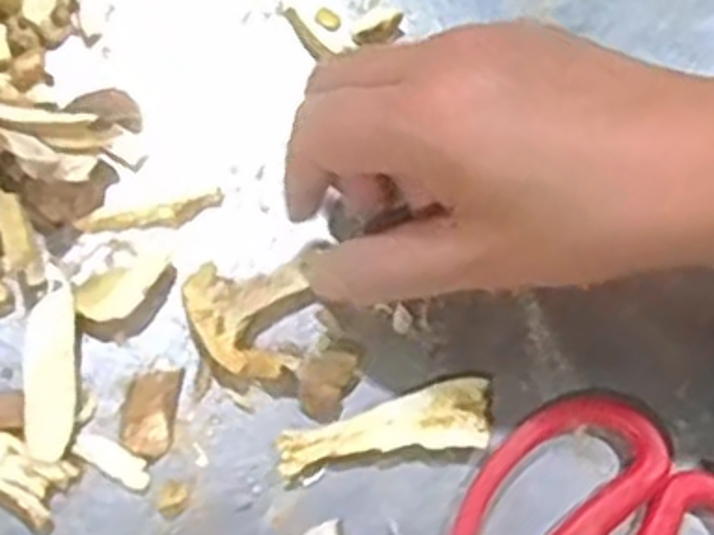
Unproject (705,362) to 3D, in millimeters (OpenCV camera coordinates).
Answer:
(120, 33, 397)

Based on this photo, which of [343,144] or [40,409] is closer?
[343,144]

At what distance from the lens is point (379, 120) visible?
1.072 ft

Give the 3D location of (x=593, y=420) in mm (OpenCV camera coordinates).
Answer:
(78, 50, 379)

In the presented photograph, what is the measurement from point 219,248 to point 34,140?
72mm

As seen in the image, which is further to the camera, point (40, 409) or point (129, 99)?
point (129, 99)

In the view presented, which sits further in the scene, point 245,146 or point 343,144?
point 245,146

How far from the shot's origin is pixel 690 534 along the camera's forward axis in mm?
373

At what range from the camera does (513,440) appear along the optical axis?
37.7cm

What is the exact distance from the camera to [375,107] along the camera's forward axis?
328 millimetres

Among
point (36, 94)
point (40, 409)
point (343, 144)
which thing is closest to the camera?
point (343, 144)

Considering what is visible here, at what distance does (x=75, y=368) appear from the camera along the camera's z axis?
379 millimetres

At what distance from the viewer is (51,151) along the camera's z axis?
0.386m

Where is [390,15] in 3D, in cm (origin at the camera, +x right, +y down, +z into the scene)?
(1.3, -9.5, 43.0)

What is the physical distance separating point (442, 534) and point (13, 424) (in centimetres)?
14.3

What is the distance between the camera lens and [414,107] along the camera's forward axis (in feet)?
1.062

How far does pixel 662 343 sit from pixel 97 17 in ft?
0.782

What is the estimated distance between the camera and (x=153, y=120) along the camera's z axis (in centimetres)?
41.7

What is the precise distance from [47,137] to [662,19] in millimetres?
234

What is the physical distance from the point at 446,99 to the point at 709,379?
0.147m

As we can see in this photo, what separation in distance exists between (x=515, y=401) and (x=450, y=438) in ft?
0.099

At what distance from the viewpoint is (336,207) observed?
406 mm

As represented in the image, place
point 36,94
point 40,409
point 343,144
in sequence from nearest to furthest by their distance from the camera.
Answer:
point 343,144
point 40,409
point 36,94
